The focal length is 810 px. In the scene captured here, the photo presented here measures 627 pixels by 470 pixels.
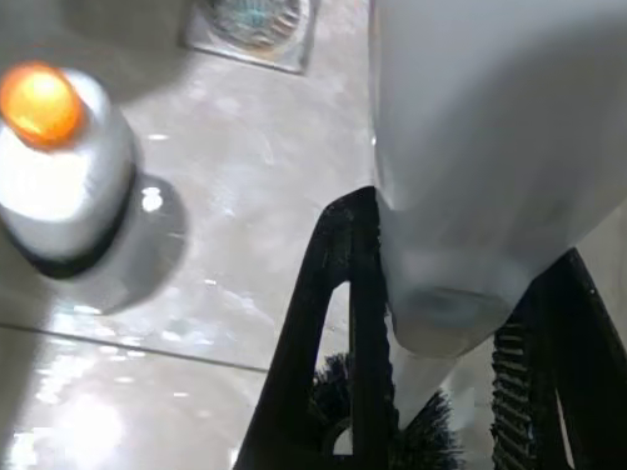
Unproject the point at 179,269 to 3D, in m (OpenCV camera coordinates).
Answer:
(-0.096, 0.025, 0.596)

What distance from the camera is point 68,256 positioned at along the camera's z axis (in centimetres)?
40.8

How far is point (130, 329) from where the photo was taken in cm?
57.8

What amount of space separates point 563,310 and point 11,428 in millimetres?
519

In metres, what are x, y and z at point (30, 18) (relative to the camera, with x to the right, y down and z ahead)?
(-0.216, -0.167, 0.640)

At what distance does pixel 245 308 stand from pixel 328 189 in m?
0.114

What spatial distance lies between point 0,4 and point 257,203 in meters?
0.250

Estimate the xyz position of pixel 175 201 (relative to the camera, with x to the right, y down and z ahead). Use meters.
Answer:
(-0.101, -0.025, 0.611)

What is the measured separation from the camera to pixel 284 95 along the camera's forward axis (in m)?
0.650

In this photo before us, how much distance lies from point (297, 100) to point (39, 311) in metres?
0.251

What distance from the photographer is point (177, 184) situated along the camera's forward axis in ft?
2.019

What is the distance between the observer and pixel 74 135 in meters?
0.344

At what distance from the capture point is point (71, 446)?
551 mm

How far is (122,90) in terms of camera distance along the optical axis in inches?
24.98

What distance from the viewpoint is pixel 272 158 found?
0.632 meters

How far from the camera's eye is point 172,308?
1.925 feet

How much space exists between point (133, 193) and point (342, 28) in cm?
30.2
